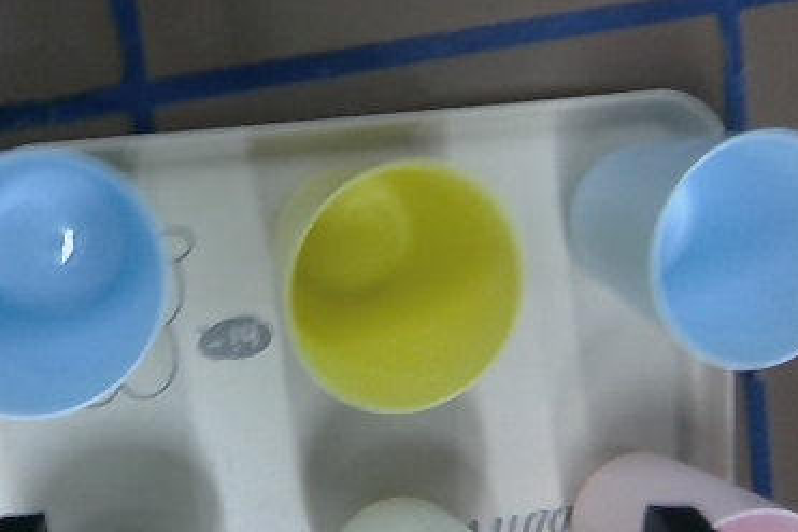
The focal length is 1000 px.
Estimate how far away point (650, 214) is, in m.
0.320
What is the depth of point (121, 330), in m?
0.312
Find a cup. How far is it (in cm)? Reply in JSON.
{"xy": [734, 235], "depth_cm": 36.9}
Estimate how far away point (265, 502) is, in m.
0.388
